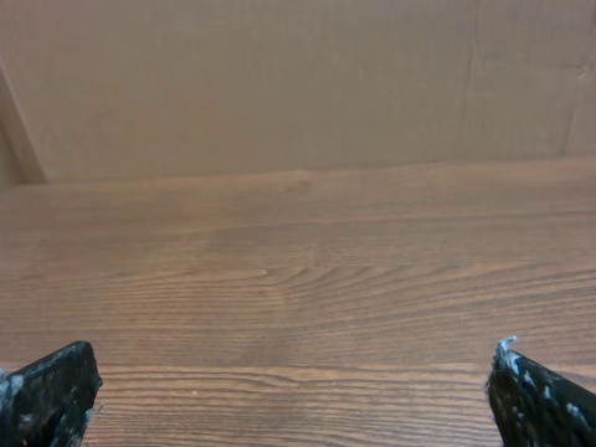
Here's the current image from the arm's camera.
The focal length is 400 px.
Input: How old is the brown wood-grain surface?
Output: Can't tell from the photo.
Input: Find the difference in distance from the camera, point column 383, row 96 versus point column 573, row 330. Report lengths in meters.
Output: 0.261
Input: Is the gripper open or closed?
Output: Open.
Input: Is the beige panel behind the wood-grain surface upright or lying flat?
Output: Upright.
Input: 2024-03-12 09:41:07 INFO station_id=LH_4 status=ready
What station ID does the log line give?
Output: The log line gives the station ID as LH_4.
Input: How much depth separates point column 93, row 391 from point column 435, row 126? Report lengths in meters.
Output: 0.484
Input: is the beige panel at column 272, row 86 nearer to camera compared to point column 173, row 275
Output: No.
